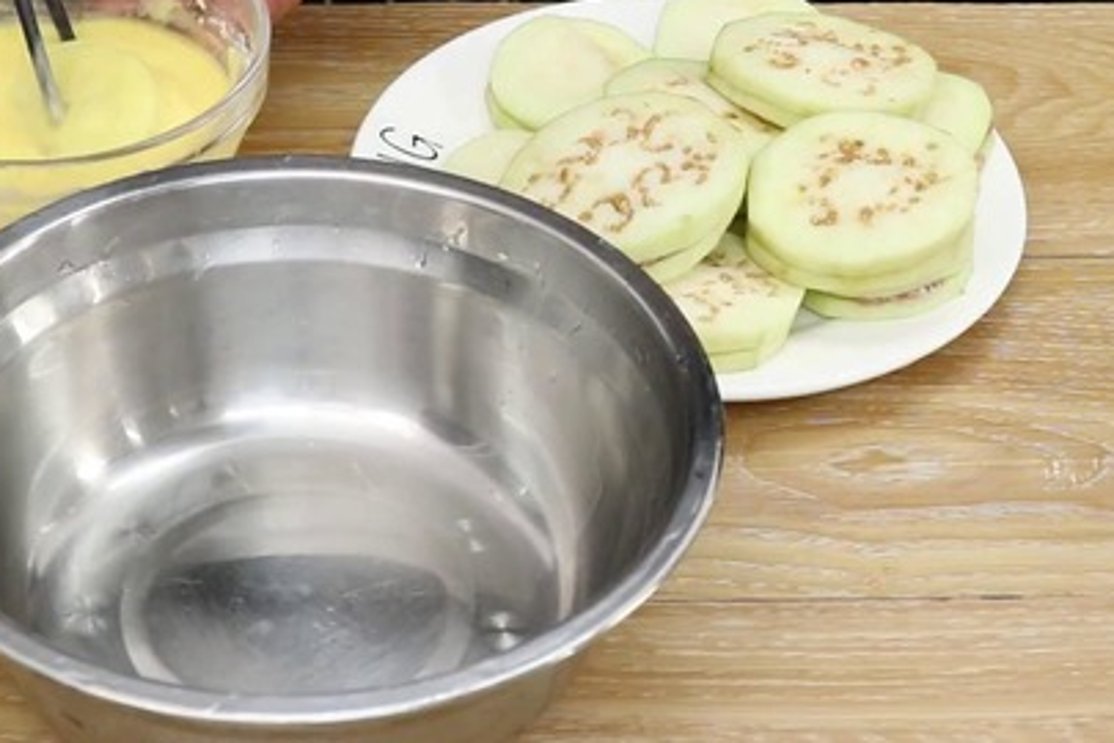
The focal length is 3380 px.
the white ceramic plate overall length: 8.5 inches
